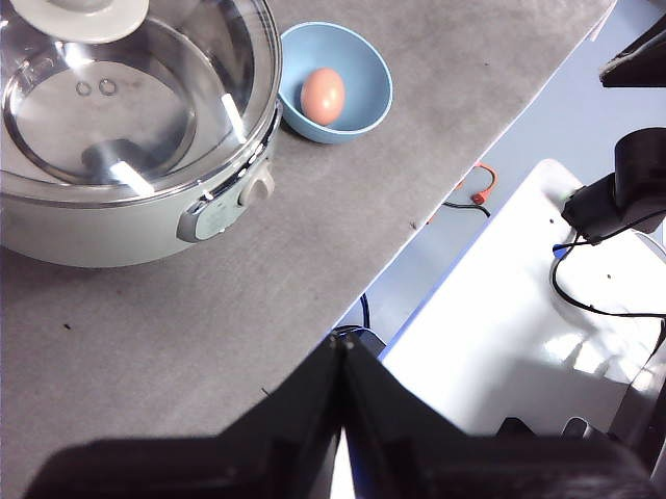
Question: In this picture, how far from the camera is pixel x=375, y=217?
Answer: 0.471 metres

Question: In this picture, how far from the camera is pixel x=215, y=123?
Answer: 0.379 metres

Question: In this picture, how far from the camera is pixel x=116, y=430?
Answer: 0.346 metres

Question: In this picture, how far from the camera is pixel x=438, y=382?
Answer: 0.440 metres

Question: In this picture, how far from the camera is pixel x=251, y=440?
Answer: 0.060 metres

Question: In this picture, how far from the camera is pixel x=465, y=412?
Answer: 0.437 metres

